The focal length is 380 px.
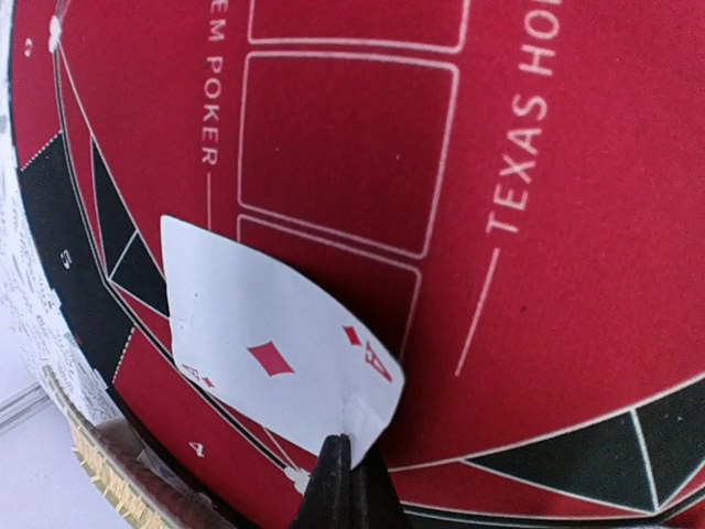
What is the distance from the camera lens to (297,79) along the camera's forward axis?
0.222 ft

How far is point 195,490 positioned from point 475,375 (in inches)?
7.52

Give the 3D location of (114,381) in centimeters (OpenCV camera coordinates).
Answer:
(-13.2, 6.9, 17.5)

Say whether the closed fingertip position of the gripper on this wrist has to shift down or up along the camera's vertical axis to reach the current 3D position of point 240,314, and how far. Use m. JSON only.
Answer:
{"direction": "up", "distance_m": 0.037}

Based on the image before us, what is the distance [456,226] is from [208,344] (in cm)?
8.3

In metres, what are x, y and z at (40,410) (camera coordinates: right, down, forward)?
(-0.468, 0.228, 0.402)

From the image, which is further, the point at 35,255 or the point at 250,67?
the point at 35,255

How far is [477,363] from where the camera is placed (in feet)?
0.231

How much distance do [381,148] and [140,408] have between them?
18.3 centimetres

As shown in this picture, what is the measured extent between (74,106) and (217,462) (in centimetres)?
16.0

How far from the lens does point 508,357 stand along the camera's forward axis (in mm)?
67

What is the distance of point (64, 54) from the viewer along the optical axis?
106 millimetres

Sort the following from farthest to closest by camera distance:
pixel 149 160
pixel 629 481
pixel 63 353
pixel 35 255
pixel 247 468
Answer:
pixel 63 353 > pixel 35 255 > pixel 247 468 > pixel 149 160 > pixel 629 481

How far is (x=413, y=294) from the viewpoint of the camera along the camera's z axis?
0.236 ft

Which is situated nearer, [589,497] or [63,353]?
[589,497]

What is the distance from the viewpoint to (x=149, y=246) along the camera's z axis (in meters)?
0.109

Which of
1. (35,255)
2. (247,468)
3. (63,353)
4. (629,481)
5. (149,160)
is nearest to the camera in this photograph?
(629,481)

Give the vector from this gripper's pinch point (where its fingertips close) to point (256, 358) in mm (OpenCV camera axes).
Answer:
(-26, -24, 6)

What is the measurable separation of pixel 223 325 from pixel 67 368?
0.814 ft

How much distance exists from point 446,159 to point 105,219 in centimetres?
12.3

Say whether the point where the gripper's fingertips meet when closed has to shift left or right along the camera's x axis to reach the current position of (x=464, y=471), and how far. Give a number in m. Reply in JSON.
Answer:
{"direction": "right", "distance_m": 0.028}

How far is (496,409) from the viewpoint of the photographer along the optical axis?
0.235 feet

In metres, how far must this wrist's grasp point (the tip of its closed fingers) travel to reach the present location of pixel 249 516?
0.110

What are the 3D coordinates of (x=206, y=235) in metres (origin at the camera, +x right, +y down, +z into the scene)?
(-0.037, -0.006, 0.093)

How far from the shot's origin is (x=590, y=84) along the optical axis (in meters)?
0.045

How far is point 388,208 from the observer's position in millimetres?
68
